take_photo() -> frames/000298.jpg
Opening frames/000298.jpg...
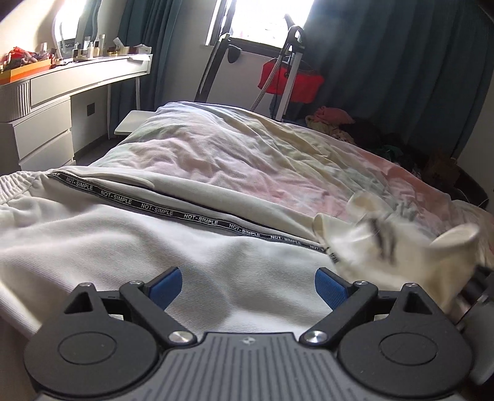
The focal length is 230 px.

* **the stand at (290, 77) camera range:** 972mm
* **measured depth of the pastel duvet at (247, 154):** 459mm
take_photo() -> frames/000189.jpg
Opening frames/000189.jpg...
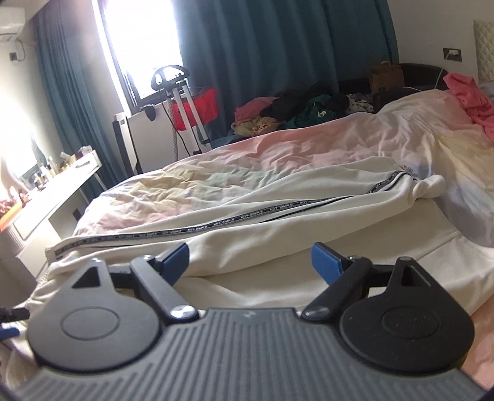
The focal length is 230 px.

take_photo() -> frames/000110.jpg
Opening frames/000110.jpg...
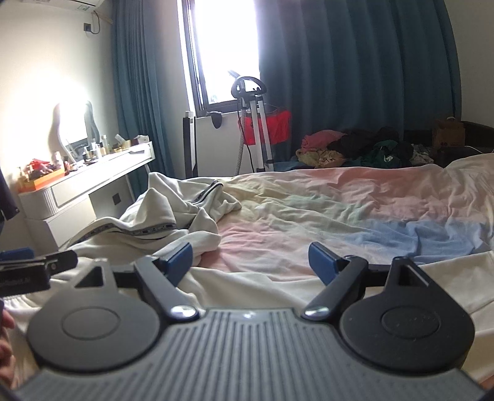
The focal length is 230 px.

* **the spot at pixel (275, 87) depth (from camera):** 1562mm
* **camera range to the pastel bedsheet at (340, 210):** 545mm
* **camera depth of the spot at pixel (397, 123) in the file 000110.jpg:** 1447mm
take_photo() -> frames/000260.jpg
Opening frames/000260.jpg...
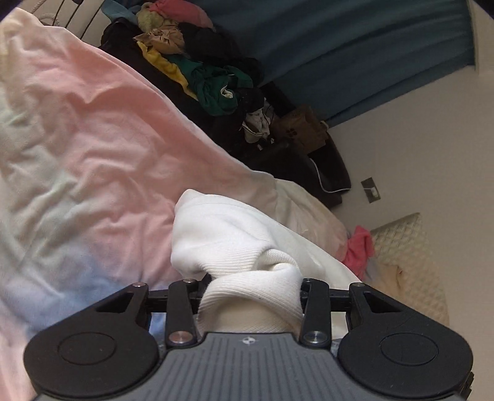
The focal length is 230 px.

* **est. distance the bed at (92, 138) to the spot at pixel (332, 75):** 1530mm
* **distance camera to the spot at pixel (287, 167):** 1021mm
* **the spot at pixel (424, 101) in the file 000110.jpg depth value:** 1342mm
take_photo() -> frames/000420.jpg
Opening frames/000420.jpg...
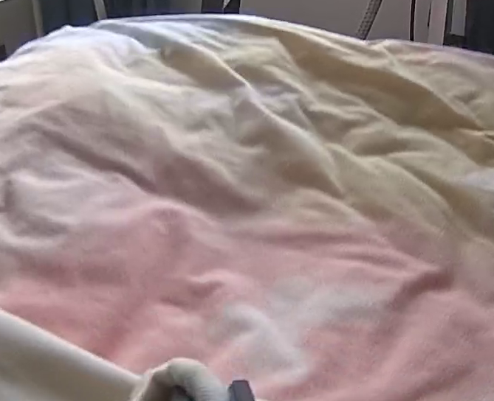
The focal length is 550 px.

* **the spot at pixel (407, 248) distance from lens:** 282mm
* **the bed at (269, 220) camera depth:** 308mm
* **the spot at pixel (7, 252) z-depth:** 244mm
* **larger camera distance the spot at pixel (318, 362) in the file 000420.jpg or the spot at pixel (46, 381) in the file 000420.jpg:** the spot at pixel (318, 362) in the file 000420.jpg
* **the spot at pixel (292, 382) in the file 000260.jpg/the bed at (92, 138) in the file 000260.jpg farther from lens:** the bed at (92, 138) in the file 000260.jpg
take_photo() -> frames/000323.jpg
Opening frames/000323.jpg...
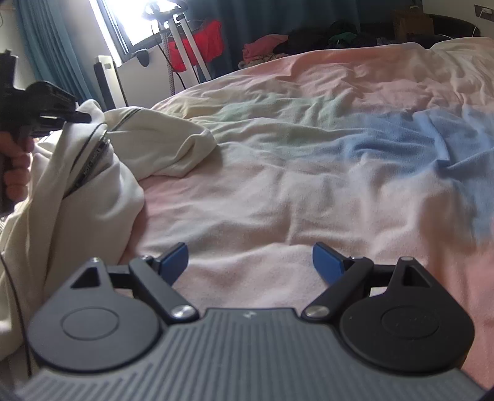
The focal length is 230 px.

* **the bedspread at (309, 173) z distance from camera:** 239mm
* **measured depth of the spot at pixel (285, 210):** 206mm
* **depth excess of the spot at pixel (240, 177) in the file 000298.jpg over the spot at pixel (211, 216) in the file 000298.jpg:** 102mm
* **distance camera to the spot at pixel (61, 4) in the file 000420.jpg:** 1757mm
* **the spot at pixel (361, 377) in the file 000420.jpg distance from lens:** 205mm
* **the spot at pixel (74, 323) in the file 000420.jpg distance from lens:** 218mm
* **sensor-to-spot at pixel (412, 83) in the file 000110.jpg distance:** 1315mm
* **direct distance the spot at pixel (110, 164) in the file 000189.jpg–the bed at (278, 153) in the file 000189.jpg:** 1730mm
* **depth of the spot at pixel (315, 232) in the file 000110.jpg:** 489mm
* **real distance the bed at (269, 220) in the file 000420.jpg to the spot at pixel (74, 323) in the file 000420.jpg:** 130mm
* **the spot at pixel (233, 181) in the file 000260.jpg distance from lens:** 375mm
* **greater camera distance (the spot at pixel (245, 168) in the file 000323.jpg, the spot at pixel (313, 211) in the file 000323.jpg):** the spot at pixel (245, 168) in the file 000323.jpg
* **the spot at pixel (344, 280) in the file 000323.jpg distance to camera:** 74mm
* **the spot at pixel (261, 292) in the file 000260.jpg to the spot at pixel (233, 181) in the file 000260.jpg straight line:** 294mm
